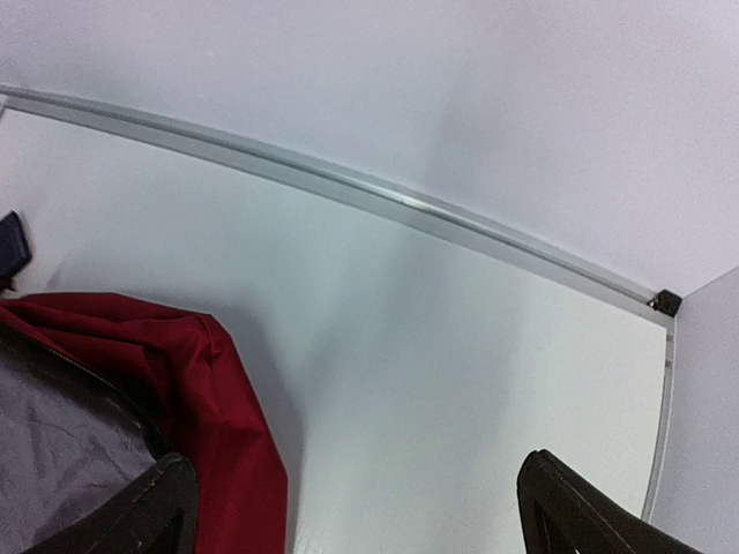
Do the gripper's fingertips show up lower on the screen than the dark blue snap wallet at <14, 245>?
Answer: yes
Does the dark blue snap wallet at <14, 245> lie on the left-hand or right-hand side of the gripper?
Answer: left
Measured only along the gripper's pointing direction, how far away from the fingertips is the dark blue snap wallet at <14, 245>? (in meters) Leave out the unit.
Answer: 0.210
